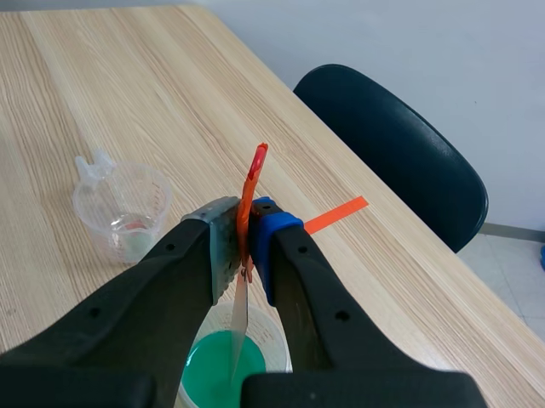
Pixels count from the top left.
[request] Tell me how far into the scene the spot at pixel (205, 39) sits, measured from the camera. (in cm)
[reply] Looks like 72.4 cm.
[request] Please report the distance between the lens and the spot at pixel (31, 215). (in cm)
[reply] Depth: 39.2 cm.
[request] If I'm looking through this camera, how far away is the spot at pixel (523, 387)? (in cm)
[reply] That's 40.4 cm.
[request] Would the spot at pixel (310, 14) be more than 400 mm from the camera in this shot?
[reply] Yes
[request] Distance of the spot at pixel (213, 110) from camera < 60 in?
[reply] Yes
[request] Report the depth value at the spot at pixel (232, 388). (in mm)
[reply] Roughly 320 mm from the viewpoint.
